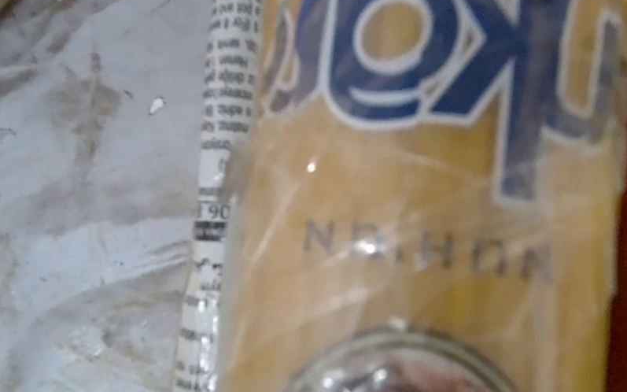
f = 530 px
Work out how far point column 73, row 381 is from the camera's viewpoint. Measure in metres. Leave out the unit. 0.125
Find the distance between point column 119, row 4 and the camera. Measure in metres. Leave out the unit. 0.139
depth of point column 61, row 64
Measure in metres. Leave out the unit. 0.138
